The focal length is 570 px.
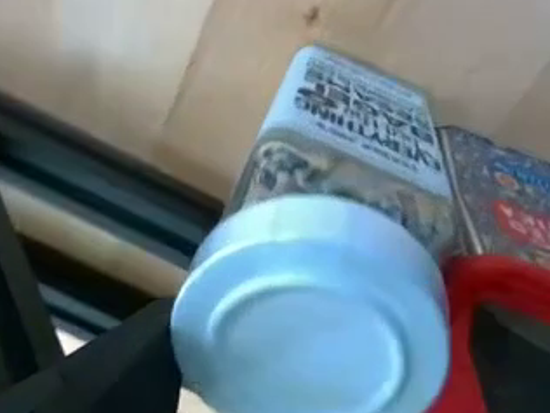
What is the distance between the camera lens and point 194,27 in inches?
6.68

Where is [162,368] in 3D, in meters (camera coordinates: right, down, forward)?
(-0.018, 0.026, 0.088)

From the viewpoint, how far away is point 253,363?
3.61 inches

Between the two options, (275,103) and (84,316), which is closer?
(275,103)

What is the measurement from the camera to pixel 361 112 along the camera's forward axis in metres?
0.134

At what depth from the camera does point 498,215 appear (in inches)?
5.13

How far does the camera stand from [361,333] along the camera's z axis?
86mm

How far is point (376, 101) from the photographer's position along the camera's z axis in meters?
0.144

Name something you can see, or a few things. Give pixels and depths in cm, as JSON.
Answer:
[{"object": "white-capped jar", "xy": [321, 318], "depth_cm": 8.6}]

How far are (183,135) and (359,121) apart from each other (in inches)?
2.99

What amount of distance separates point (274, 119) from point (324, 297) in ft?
0.163

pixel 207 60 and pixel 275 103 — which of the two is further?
pixel 207 60

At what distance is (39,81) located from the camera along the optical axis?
185 mm

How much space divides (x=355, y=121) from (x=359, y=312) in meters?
0.057

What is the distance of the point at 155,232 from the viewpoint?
0.603 feet

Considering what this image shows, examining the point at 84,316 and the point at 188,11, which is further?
the point at 84,316

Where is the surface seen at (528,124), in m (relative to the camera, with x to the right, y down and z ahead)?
(0.077, -0.025, 0.173)
